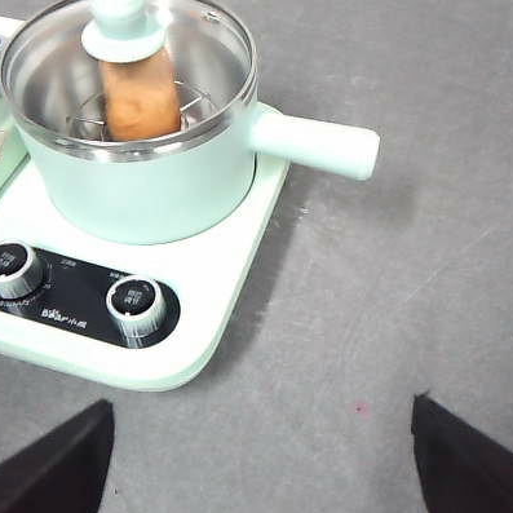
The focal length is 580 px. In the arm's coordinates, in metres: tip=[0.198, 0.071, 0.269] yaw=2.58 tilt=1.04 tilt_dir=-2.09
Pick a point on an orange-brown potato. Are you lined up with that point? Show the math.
Orange-brown potato: at (140, 96)
Spot straight below the gripper: below the picture
Offset right in the picture ~ -0.083 m
Offset up in the picture ~ 0.256 m
Picture right, in the arm's axes = (cos(yaw), sin(yaw)) = (cos(2.58), sin(2.58)) = (-0.846, 0.533)
Picture up, in the arm's axes = (-sin(yaw), cos(yaw)) = (-0.533, -0.846)
Move = offset right * picture right + offset up * picture up = -0.083 * (-0.846, 0.533) + 0.256 * (-0.533, -0.846) = (-0.066, -0.261) m
Target = tip + move = (0.198, 0.071) + (-0.066, -0.261) = (0.132, -0.190) m
Distance to move = sqrt((-0.066)**2 + (-0.261)**2) = 0.269 m
Lined up (within 0.02 m)? 0.269 >= 0.02, so no
